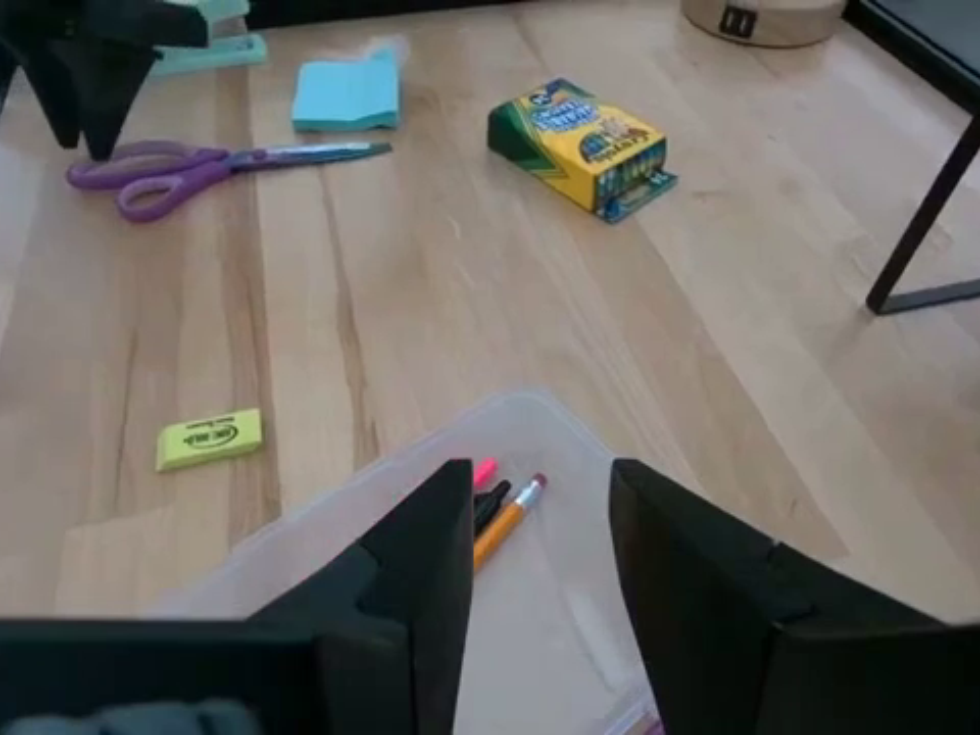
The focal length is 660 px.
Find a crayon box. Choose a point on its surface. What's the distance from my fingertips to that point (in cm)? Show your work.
Where the fingertips would meet: pixel (541, 483), depth ≈ 10.9 cm
Crayon box: pixel (566, 135), depth ≈ 42.4 cm
Forward = object depth − fingertip depth = 42.4 − 10.9 = 31.5 cm
Right of the fingertips ≈ 4.7 cm
Down from the fingertips ≈ -16.9 cm
Distance = √(forward² + right² + down²) = √(31.5² + 4.7² + (-16.9)²) = 36.1 cm
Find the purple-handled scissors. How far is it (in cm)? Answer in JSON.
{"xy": [158, 172], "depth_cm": 42.9}
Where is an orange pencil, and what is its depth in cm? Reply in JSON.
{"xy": [511, 513], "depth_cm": 28.6}
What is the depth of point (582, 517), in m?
0.29
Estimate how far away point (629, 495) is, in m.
0.09
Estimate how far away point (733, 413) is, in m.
0.33
